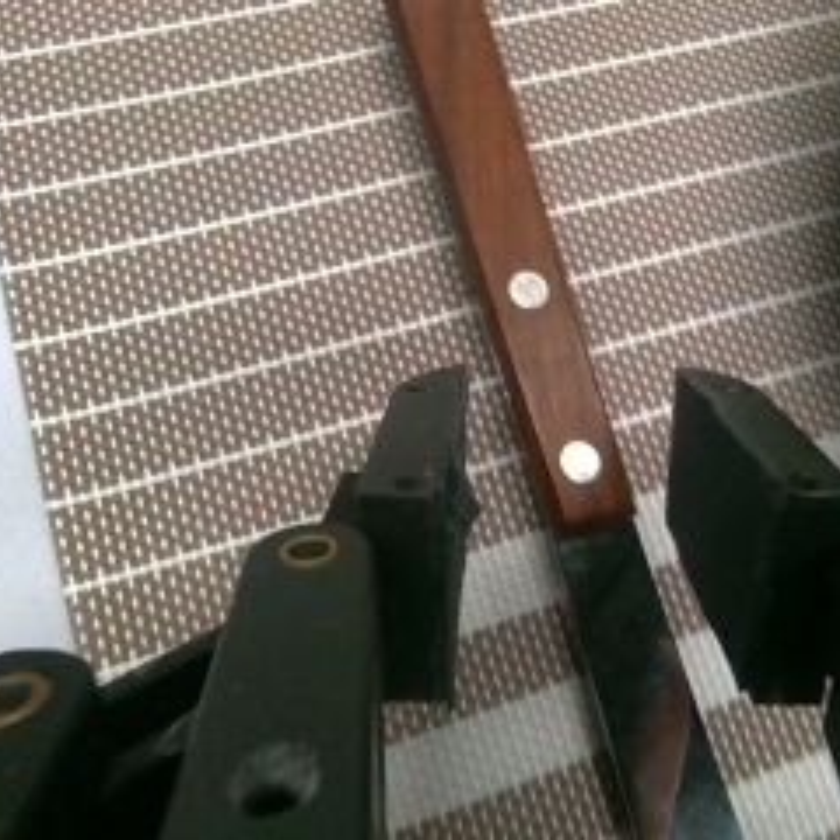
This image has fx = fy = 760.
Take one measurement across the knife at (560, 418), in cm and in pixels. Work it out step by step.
Physical size: about 1.3 cm
Edges: (521, 430), (602, 406)
Size in the image = sqrt((602 - 521)^2 + (430 - 406)^2) = 84 px
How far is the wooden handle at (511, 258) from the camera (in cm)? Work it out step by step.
Physical size: about 1.3 cm
Edges: (473, 270), (553, 245)
Size in the image = sqrt((553 - 473)^2 + (270 - 245)^2) = 84 px
Distance from the camera = focal length * physical size / size in the image = 760 * 1.3 / 84 = 11.8 cm
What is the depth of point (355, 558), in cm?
6.5
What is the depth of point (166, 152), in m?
0.13
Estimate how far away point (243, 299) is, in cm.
12.2
